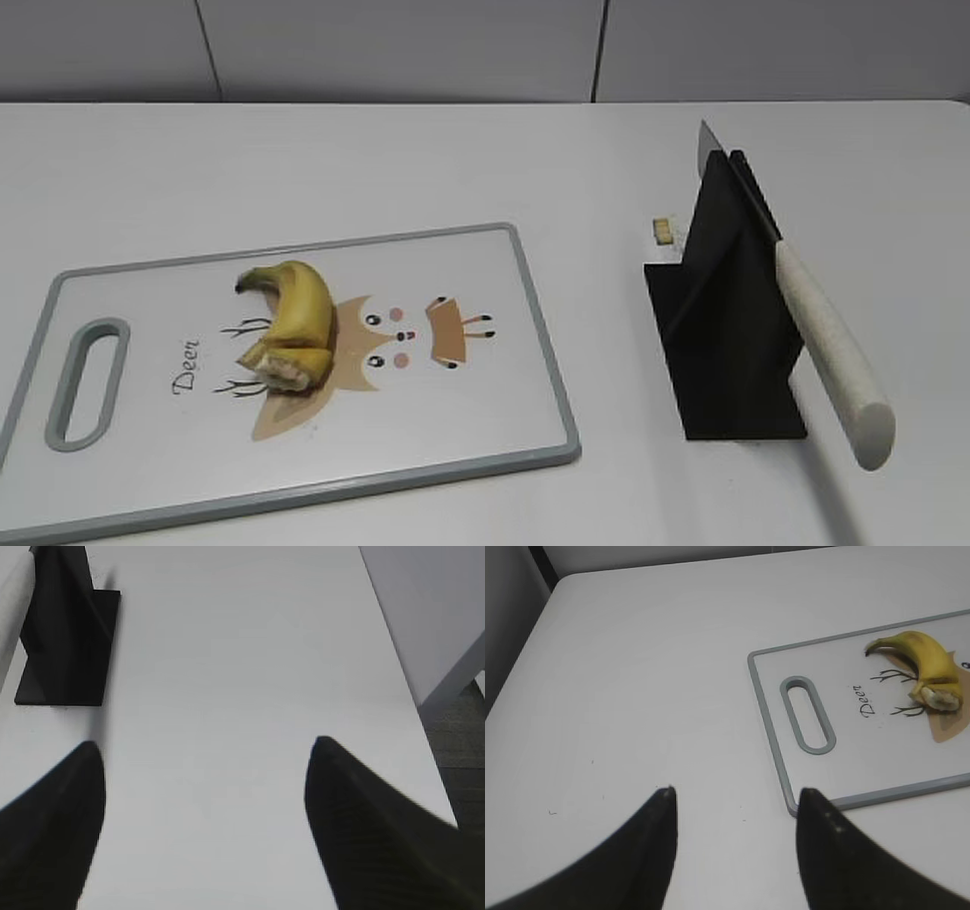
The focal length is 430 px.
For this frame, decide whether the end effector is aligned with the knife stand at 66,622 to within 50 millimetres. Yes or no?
no

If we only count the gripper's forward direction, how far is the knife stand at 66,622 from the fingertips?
270 millimetres more.

